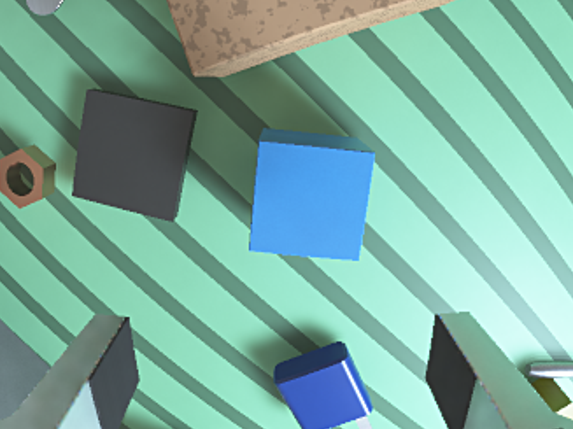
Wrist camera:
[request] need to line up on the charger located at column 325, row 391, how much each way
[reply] 2.2 cm right, 7.5 cm down
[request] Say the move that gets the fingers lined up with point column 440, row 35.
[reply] 7.1 cm right, 9.4 cm up
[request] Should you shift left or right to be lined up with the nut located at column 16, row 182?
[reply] left
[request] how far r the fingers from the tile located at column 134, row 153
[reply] roughly 11.5 cm
